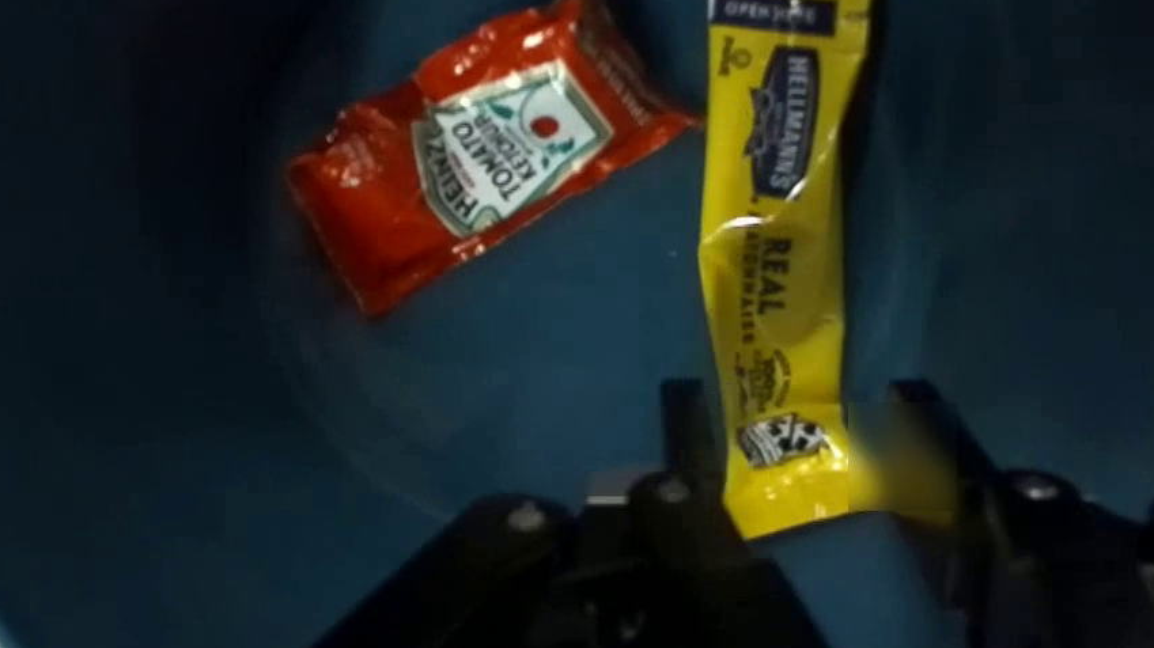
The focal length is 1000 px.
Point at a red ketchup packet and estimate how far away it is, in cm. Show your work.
Location: (487, 144)
Edge pixels: (316, 241), (631, 50)
Span in the image = sqrt((631 - 316)^2 + (241 - 50)^2) = 368 px
Actual span: about 6.1 cm
Distance = focal length * actual span / span in the image = 1000 * 6.1 / 368 = 16.6 cm
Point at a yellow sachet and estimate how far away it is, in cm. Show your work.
Location: (778, 226)
Edge pixels: (700, 242), (841, 241)
Span in the image = sqrt((841 - 700)^2 + (242 - 241)^2) = 141 px
Actual span: about 2.6 cm
Distance = focal length * actual span / span in the image = 1000 * 2.6 / 141 = 18.4 cm
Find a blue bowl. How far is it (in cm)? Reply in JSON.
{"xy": [1079, 159], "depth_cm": 16.0}
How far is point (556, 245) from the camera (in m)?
0.183
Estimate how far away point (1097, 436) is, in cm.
16.1
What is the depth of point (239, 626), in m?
0.153
